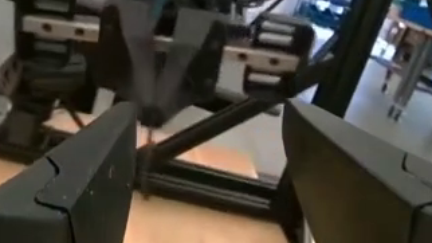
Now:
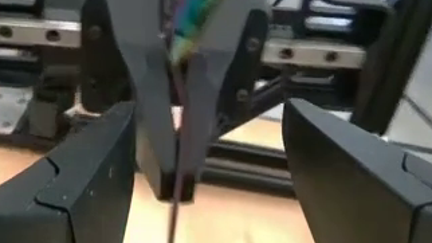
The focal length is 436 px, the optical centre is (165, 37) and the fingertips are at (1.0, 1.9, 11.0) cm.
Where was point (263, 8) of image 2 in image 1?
[222, 20]
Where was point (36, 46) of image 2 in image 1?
[67, 40]
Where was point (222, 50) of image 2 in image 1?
[193, 47]
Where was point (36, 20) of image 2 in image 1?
[68, 21]
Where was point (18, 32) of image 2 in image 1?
[55, 28]
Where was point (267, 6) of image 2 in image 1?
[228, 20]
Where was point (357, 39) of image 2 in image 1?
[294, 50]
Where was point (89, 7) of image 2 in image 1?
[105, 13]
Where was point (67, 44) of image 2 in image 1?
[90, 39]
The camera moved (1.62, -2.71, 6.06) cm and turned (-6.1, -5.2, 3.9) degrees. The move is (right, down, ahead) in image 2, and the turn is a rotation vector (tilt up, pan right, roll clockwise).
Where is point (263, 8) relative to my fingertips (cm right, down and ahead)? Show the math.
Match in image 1: (222, 20)
Lens distortion: small
Without the rotation = (222, 20) rotated by (6.1, 5.2, -3.9) degrees = (261, -33)
Parallax in y = -33 - 8 = -41 px
Pixels from centre = -33 - 37 = -70 px
Depth = (focal length * move down - pixels from centre * move ahead) / parallax = (436 * (-2.71) - (-70) * 6.06) / (-41) = (-1181.56 - (-424.2)) / (-41) = -757.36 / (-41) = 18.5 cm
Right of the camera = (x - centre x) * depth / focal length = (263 - 165) * 18.5 / 436 = 4.2 cm
Down from the camera = (y - centre y) * depth / focal length = (8 - 37) * 18.5 / 436 = -1.2 cm
From the fingertips = (right, down, depth) - fingertips = (4.2, -1.2, 18.5) - (1.0, 1.9, 11.0) = (3.2, -3.1, 7.5) cm
Would closing now pinch that exact spot? no
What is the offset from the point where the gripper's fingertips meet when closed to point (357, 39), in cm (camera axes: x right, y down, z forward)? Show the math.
Match in image 1: (294, 50)
Lens distortion: small
Without the rotation = (294, 50) rotated by (6.1, 5.2, -3.9) degrees = (338, -7)
Parallax in y = -7 - 39 = -46 px
Pixels from centre = -7 - 37 = -44 px
Depth = (focal length * move down - pixels from centre * move ahead) / parallax = (436 * (-2.71) - (-44) * 6.06) / (-46) = (-1181.56 - (-266.64)) / (-46) = -914.92 / (-46) = 19.9 cm
Right of the camera = (x - centre x) * depth / focal length = (357 - 165) * 19.9 / 436 = 8.8 cm
Down from the camera = (y - centre y) * depth / focal length = (39 - 37) * 19.9 / 436 = 0.1 cm
From the fingertips = (right, down, depth) - fingertips = (8.8, 0.1, 19.9) - (1.0, 1.9, 11.0) = (7.8, -1.8, 8.9) cm
Would closing now pinch that exact spot? no
